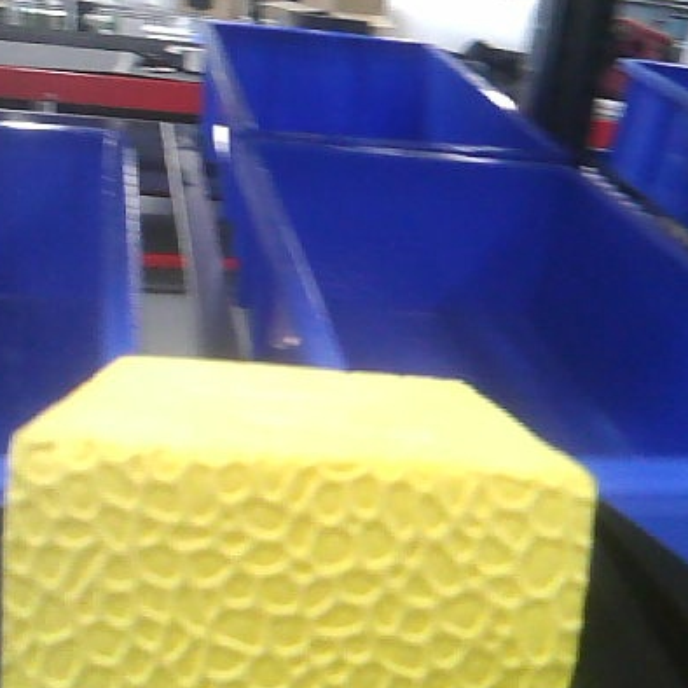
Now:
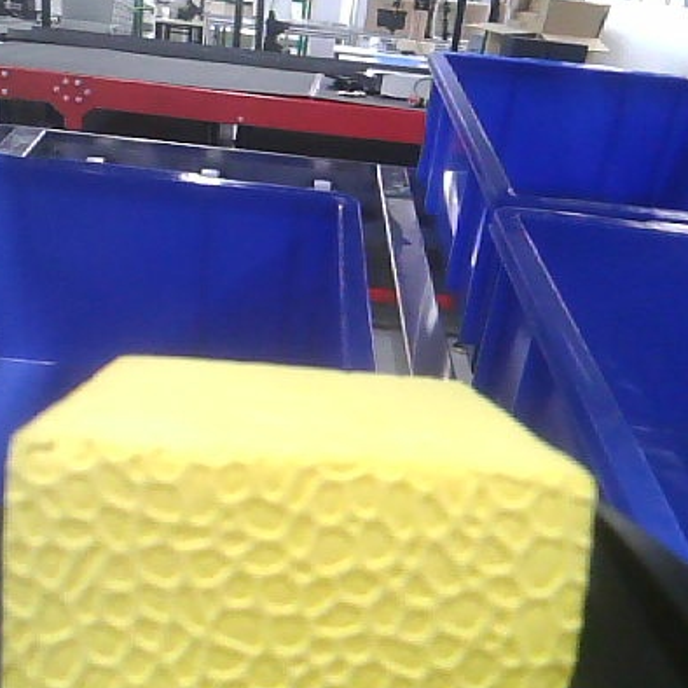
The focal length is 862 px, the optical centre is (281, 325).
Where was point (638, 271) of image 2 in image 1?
[356, 186]
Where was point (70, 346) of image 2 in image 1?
out of view
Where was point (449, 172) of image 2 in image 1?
[223, 125]
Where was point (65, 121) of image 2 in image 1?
out of view
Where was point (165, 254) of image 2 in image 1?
out of view
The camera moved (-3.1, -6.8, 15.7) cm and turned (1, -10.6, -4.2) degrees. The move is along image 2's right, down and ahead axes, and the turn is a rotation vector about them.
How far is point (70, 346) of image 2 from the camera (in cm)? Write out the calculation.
In image 1: out of view, so can't triangulate
Estimated depth ≈ 70.3 cm
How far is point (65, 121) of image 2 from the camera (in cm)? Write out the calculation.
In image 1: out of view, so can't triangulate
Estimated depth ≈ 163.3 cm
